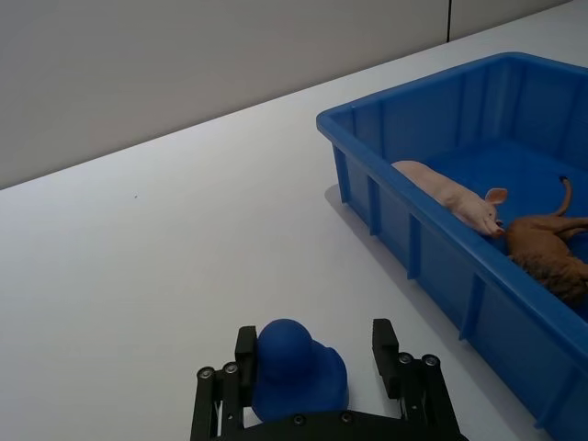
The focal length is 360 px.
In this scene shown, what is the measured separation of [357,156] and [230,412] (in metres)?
0.138

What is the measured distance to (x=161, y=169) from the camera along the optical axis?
389 mm

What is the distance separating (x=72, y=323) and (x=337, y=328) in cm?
17.4

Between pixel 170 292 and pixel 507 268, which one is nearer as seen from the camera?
pixel 507 268

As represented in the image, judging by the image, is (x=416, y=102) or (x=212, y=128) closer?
(x=416, y=102)

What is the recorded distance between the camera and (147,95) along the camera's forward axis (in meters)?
0.451

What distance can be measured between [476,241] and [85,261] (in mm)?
281

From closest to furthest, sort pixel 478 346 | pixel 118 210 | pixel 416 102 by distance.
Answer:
pixel 478 346 < pixel 416 102 < pixel 118 210

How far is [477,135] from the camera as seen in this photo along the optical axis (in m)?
0.309

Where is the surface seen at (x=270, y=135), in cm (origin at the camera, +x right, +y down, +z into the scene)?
(-2.8, -8.9, 40.8)

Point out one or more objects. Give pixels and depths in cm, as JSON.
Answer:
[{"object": "box", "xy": [441, 266], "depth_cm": 17.7}, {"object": "small blue rounded toy", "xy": [296, 370], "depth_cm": 15.6}]

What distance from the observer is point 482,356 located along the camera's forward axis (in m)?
0.172

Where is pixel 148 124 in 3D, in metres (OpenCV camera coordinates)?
(-0.192, -0.118, 0.469)

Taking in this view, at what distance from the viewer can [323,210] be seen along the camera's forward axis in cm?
28.2

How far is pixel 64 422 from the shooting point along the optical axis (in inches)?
7.21

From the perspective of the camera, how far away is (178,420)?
17.4 cm

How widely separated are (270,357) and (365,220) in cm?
13.4

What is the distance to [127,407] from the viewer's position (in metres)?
0.183
